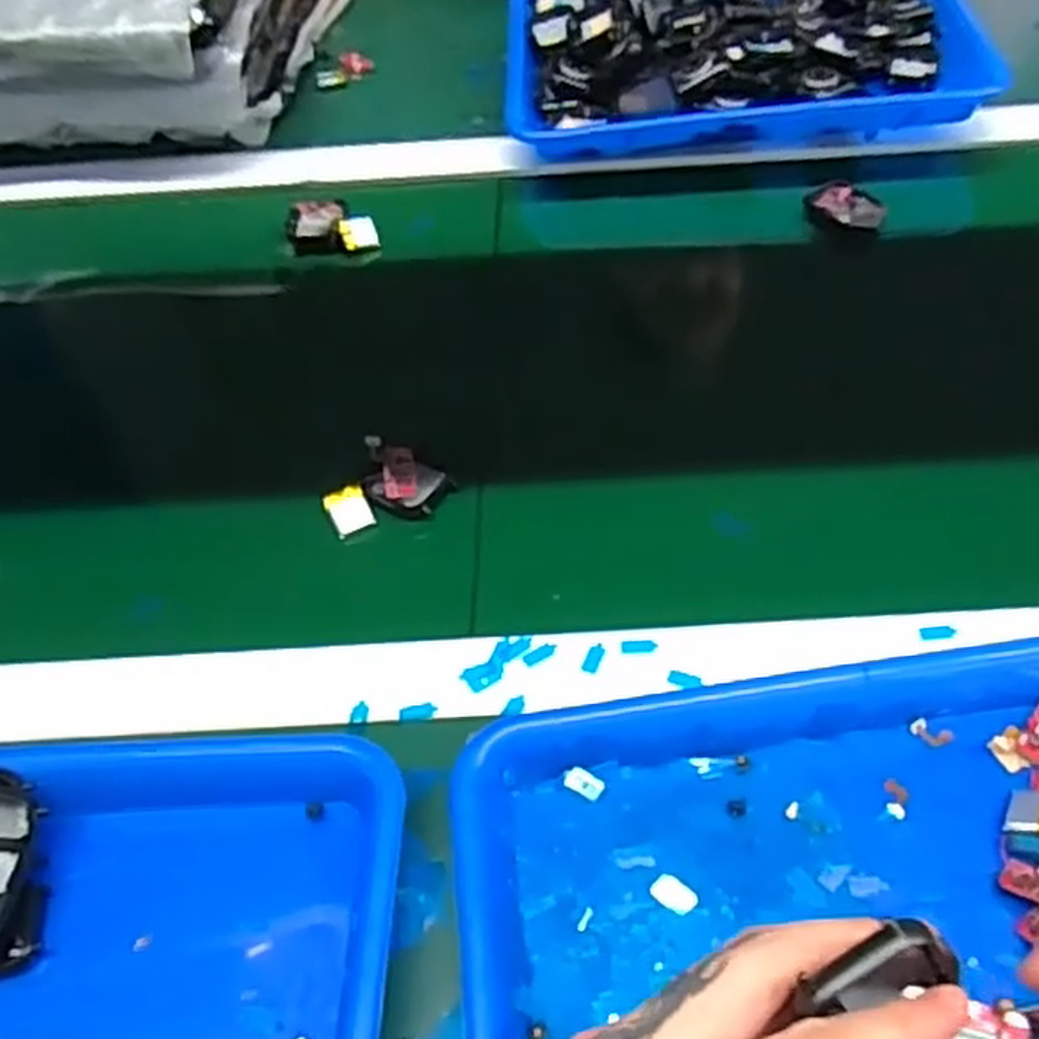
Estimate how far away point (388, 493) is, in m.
0.48
